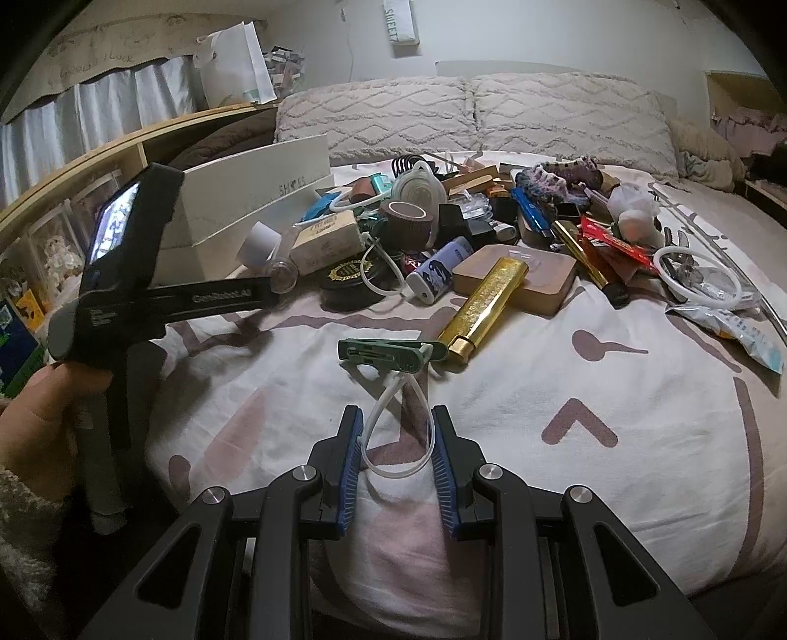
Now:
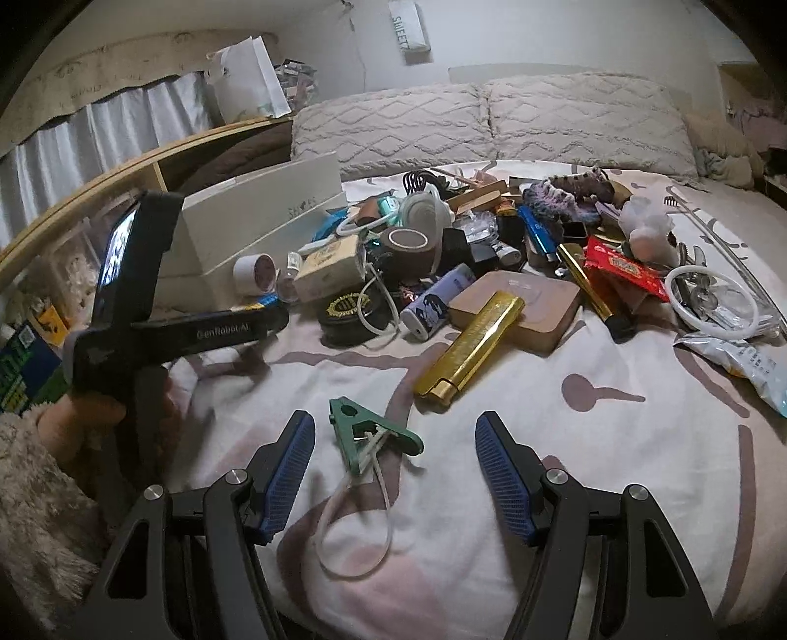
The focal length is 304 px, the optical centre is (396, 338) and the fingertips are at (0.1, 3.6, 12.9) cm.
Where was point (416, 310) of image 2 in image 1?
[423, 274]
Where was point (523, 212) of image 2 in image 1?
[516, 194]
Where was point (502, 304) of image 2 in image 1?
[508, 268]
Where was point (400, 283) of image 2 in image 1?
[401, 252]
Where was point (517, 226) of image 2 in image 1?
[510, 206]
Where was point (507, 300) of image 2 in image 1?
[512, 264]
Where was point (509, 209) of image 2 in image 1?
[502, 191]
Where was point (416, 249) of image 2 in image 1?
[417, 219]
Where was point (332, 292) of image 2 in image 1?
[331, 262]
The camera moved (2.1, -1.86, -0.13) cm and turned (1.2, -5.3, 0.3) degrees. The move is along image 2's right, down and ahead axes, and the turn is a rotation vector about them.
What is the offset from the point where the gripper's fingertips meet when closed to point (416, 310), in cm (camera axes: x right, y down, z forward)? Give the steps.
In image 1: (423, 274)
Lens distortion: small
Without the rotation = (423, 274) rotated by (-1.2, 5.3, -0.3) degrees = (451, 280)
Parallax in x = 451 − 416 = 35 px
Pixels from centre = 451 − 396 = 55 px
Depth = (focal length × move right − pixels from centre × move ahead) / parallax = (304 × 2.1 − 55 × (-0.13)) / 35 = (638.4 − (-7.15)) / 35 = 645.55 / 35 = 18.4 cm
Right of the camera = (x − centre x) × depth / focal length = (416 − 396) × 18.4 / 304 = 1.2 cm
Down from the camera = (y − centre y) × depth / focal length = (310 − 338) × 18.4 / 304 = -1.7 cm
Offset = (right, down, depth) − fingertips = (1.2, -1.7, 18.4) − (0.1, 3.6, 12.9) = (1.1, -5.3, 5.5) cm
Between the fingers? no
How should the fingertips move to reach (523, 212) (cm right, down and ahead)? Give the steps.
In image 1: (516, 194)
Lens distortion: too large to triangulate
Estimated depth ≈ 23.9 cm
Right of the camera ≈ 11.3 cm
Down from the camera ≈ -11.3 cm
Offset = (right, down, depth) − fingertips = (11.3, -11.3, 23.9) − (0.1, 3.6, 12.9) = (11.2, -14.9, 11.0) cm
Between the fingers? no
